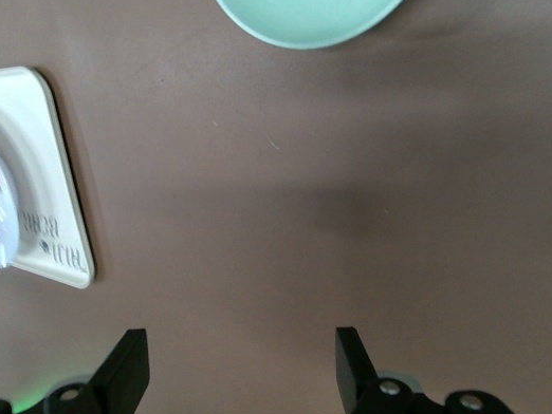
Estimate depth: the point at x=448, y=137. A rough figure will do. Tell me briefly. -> The point at x=448, y=137 has a depth from the camera of 25 centimetres.
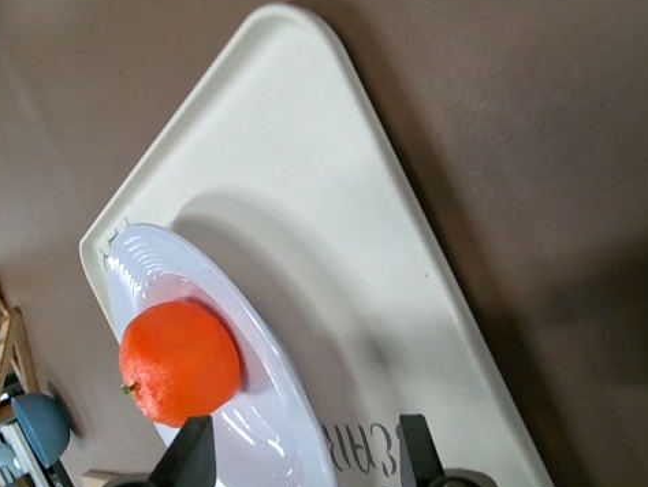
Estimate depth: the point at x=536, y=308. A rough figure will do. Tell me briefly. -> The point at x=536, y=308 has a depth from the camera of 17 centimetres.
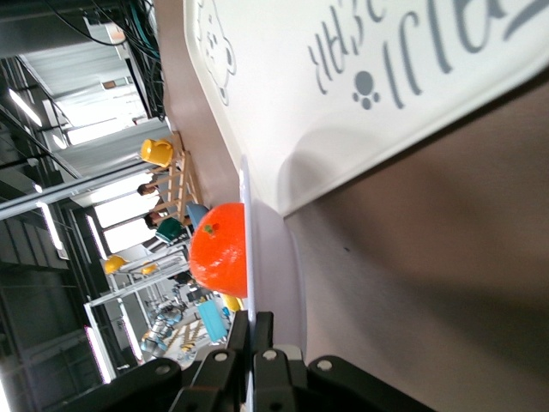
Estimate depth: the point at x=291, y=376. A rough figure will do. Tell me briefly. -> The point at x=291, y=376 has a depth from the camera of 11 centimetres.
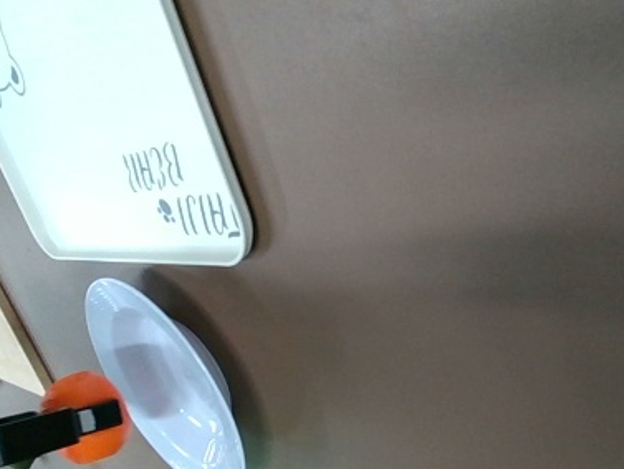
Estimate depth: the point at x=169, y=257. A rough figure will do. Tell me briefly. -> The point at x=169, y=257 has a depth from the camera of 49 centimetres.
